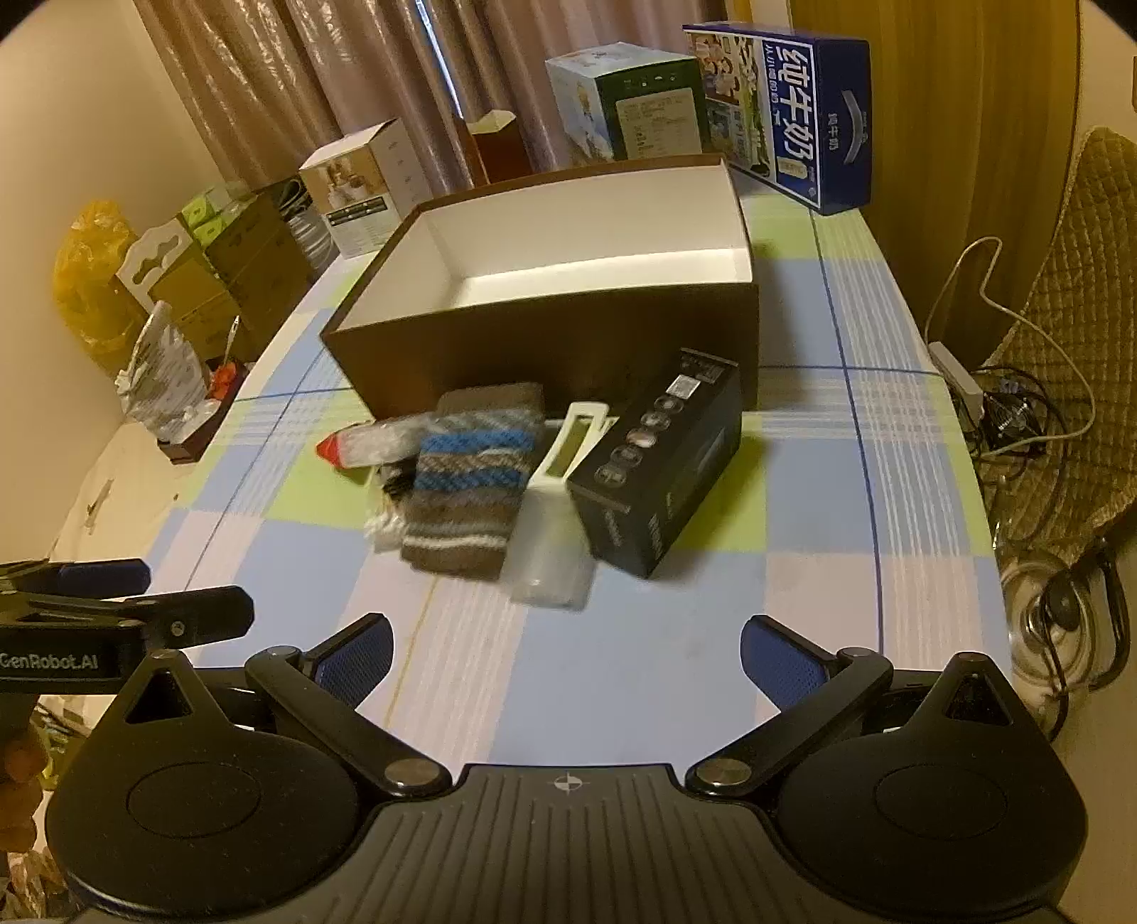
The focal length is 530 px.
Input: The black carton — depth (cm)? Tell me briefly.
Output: The distance between the lens and the black carton is 27.6 centimetres.
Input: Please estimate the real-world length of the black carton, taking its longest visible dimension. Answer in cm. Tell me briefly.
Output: Along its longest axis, the black carton measures 14.7 centimetres.
